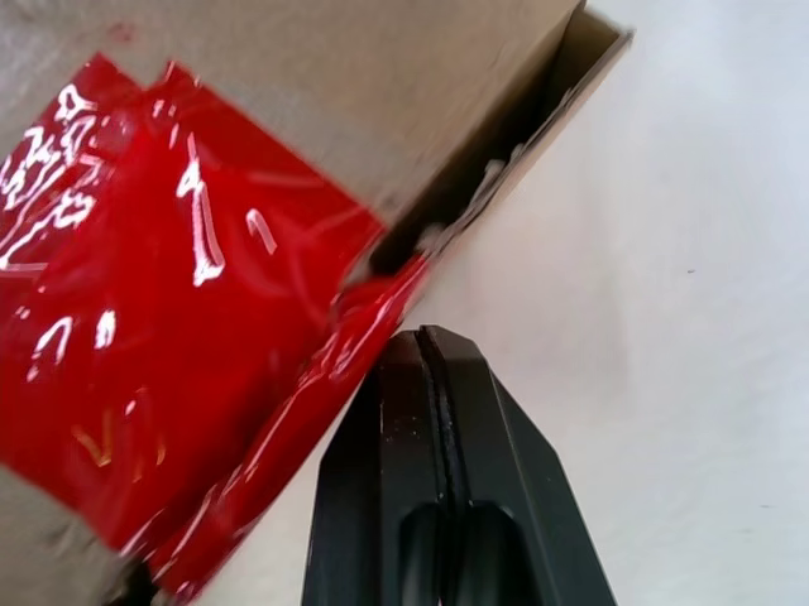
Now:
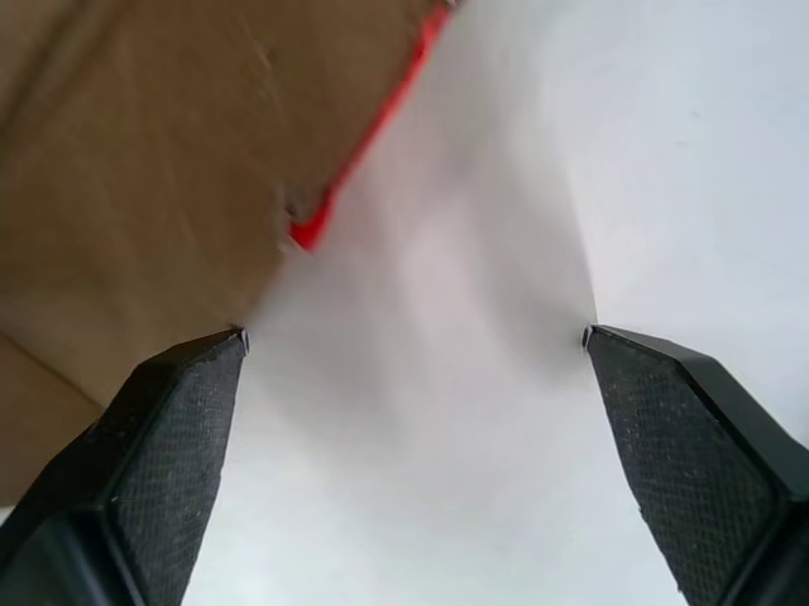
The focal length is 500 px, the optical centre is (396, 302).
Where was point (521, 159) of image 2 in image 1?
[626, 539]
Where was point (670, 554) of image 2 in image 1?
on the gripper
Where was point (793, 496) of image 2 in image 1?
on the gripper
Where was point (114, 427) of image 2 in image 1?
on the gripper
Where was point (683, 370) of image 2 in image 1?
on the gripper
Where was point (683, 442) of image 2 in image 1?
on the gripper
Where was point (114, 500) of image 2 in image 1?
on the gripper
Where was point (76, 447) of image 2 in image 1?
on the gripper
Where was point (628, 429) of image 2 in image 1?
on the gripper
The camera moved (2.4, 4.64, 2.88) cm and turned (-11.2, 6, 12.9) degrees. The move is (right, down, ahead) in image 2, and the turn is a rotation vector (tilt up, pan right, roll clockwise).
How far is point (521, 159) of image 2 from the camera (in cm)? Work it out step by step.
Same point in image 1: (626, 539)
Lens distortion: small
Corrected for the turn = (626, 539) rotated by (11.2, -6, -12.9) degrees = (586, 377)
Parallax in y = 377 − 159 = 218 px
Pixels from centre = 377 − 302 = 75 px
Depth = (focal length × move down − pixels from centre × move ahead) ÷ parallax = (500 × 4.64 − 75 × 2.88) ÷ 218 = (2320 − 216) ÷ 218 = 2104 ÷ 218 = 9.7 cm
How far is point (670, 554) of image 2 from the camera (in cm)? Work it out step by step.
Same point in image 1: it moves with the camera, so can't triangulate
Estimated depth ≈ 7.4 cm
